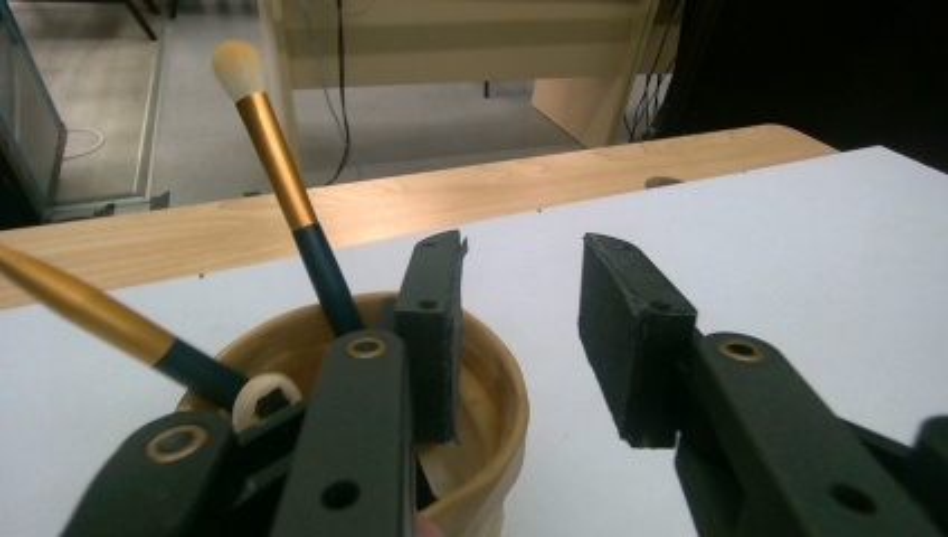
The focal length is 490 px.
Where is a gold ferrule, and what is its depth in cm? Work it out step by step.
Pixel: (256, 108)
Edges: (250, 97), (305, 224)
Apparent size = sqrt((305 - 250)**2 + (224 - 97)**2) = 138 px
Actual size ~ 3.3 cm
Depth = focal length * actual size / apparent size = 490 * 3.3 / 138 = 11.7 cm
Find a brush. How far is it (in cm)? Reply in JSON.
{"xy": [238, 72], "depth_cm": 11.7}
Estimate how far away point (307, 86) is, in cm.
135.0
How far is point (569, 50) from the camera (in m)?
1.593
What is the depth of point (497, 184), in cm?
38.3
